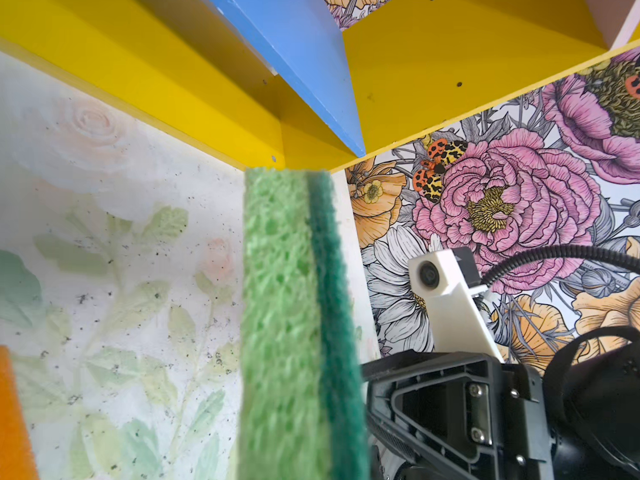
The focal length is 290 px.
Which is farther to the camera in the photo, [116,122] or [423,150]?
[423,150]

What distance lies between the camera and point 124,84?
0.24m

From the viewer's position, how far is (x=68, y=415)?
178 mm

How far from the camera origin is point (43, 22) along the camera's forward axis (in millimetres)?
200

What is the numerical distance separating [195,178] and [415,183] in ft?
1.92

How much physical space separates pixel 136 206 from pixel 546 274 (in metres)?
0.73

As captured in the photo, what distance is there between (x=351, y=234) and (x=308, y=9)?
0.43m

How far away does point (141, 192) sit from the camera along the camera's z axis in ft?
0.82

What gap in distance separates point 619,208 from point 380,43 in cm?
55.7

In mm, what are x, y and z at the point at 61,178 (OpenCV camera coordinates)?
(-181, -40, 200)

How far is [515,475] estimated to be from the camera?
15.6cm

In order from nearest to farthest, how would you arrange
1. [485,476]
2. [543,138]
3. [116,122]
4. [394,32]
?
[485,476] < [116,122] < [394,32] < [543,138]

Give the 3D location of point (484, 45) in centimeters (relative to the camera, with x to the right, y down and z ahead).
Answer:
(19.2, -21.3, 32.9)

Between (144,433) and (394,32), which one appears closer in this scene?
(144,433)

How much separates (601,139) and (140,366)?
2.742 ft

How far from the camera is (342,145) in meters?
0.40

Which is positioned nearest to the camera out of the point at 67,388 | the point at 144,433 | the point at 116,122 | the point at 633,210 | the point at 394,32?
the point at 67,388

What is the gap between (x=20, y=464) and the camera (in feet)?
0.47

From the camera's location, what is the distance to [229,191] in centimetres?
34.7

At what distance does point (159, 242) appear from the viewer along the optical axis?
0.25m

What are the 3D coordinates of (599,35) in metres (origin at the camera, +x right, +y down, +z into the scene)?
(0.275, -0.188, 0.277)

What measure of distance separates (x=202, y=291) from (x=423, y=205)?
601 millimetres

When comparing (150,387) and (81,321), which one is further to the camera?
(150,387)
